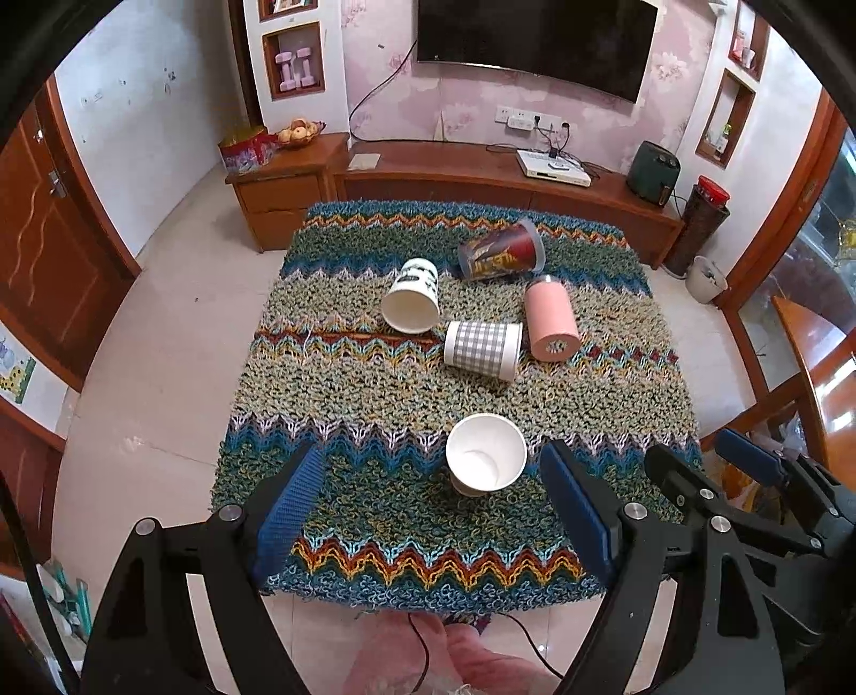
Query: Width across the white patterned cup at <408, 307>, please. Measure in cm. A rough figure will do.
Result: about 6 centimetres
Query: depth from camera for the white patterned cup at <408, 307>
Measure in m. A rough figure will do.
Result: about 0.40 metres
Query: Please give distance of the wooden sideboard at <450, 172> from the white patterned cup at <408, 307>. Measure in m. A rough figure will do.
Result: about 1.12 metres
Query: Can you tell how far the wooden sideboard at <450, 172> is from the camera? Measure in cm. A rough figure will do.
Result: about 124 centimetres
